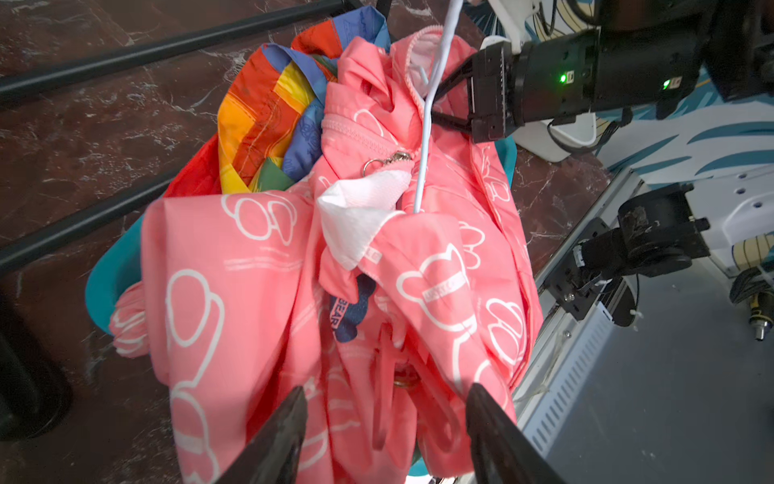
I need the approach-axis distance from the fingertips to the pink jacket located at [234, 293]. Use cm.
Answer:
Counting only the direction the gripper points, the pink jacket located at [234, 293] is ahead of the jaw tips by 2.8 cm.
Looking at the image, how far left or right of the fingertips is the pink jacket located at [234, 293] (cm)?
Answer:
The off-center distance of the pink jacket located at [234, 293] from the gripper centerline is 6.3 cm left.
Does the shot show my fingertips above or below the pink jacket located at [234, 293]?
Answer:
In the shot, the fingertips are below the pink jacket located at [234, 293].
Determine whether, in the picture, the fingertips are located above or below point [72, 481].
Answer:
The fingertips appear above point [72, 481] in the picture.
